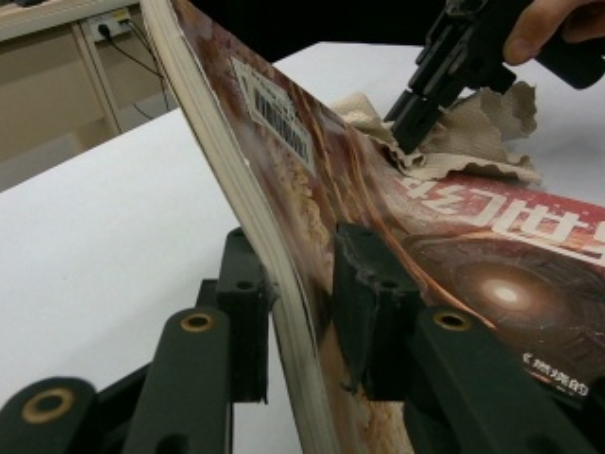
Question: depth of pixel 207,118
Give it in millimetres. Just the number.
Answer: 84

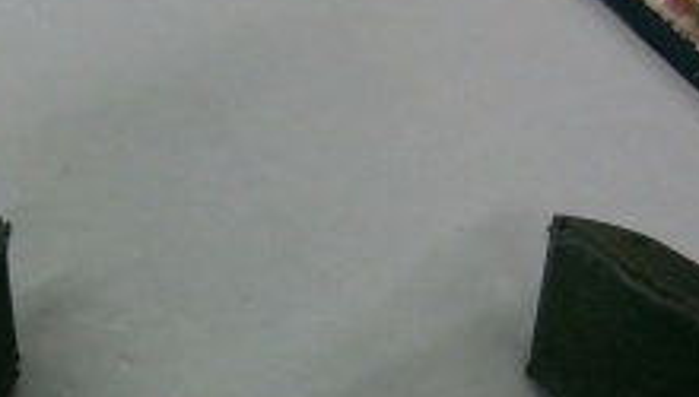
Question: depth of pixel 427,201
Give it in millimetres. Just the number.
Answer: 120

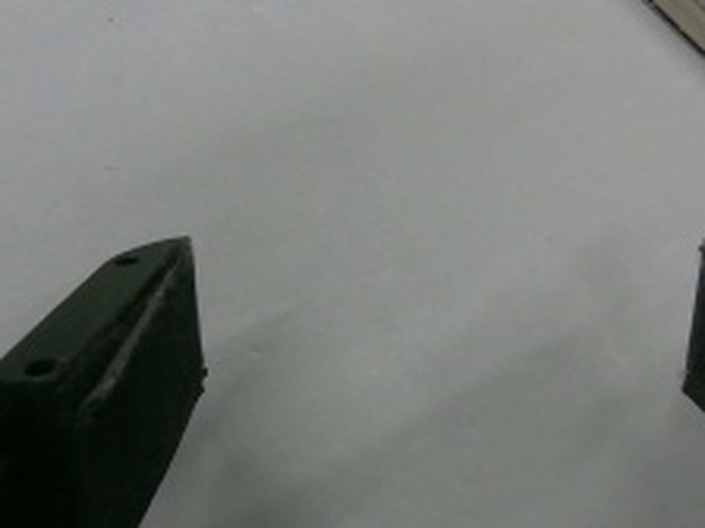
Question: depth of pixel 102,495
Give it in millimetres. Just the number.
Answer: 70

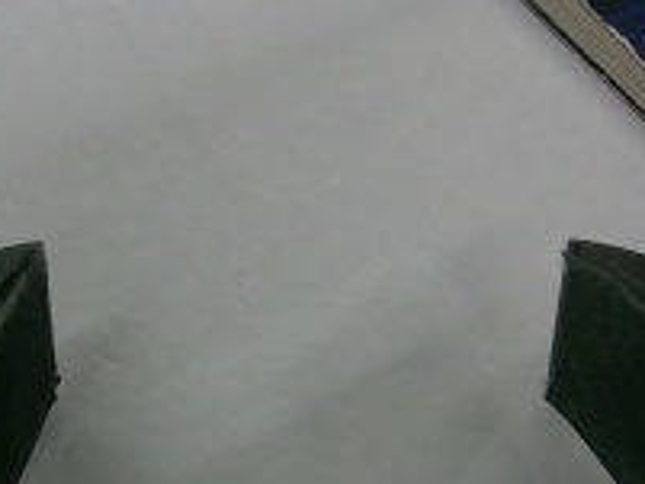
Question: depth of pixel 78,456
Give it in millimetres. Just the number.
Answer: 103

